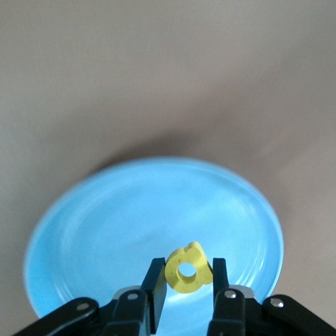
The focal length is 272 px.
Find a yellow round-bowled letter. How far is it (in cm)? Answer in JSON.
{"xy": [200, 279], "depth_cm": 14.8}
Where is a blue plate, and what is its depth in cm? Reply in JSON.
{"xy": [120, 224], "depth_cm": 21.0}
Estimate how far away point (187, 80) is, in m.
0.18
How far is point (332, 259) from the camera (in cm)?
28.0
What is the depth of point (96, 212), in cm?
20.1
